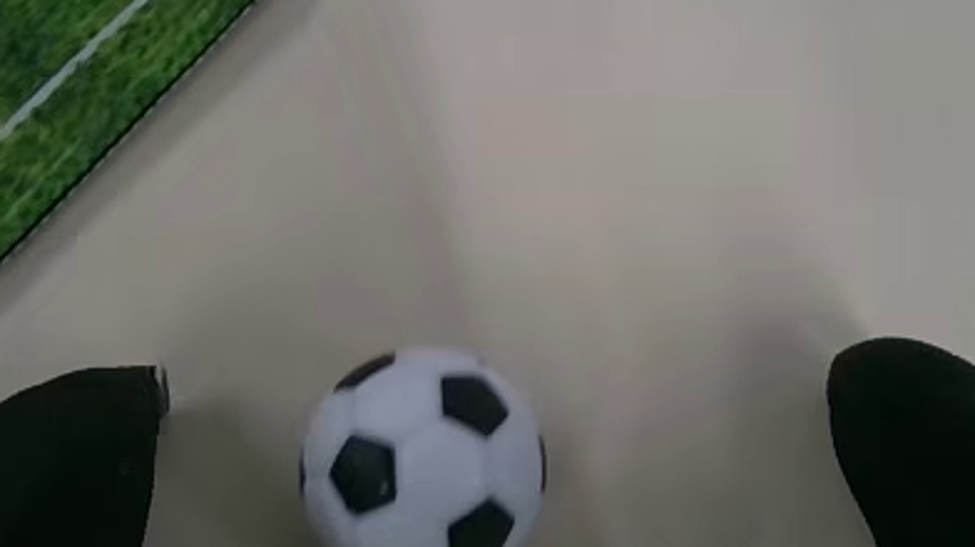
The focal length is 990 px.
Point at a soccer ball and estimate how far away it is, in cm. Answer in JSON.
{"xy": [419, 473], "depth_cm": 8.8}
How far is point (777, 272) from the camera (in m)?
0.114
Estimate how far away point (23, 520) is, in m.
0.068
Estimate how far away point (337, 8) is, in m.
0.129
